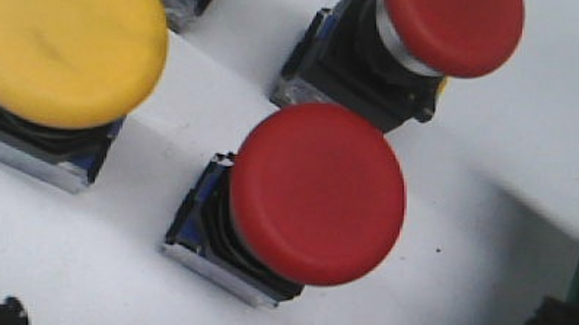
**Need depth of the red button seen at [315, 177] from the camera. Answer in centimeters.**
14.5 cm

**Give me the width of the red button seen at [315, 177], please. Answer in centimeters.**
3.7 cm

